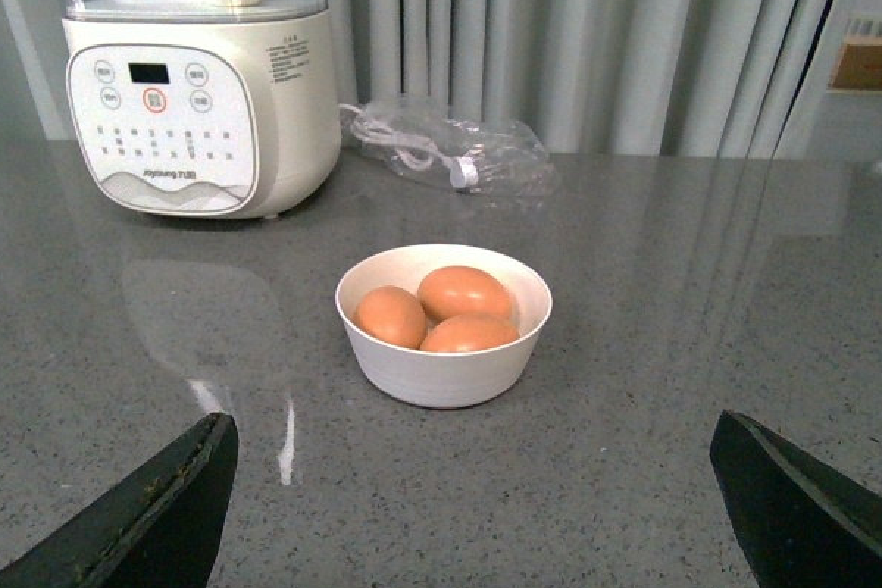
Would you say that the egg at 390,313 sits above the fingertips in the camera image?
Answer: yes
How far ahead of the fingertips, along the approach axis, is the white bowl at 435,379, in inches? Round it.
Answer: 6 in
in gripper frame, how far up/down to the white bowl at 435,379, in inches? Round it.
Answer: 4 in down
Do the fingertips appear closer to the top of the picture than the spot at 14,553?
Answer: yes
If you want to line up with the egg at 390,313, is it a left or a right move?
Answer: left
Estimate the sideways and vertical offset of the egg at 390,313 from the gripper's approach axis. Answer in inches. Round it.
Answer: 1 in left, 4 in down
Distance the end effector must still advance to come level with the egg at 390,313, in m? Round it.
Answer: 0.19 m
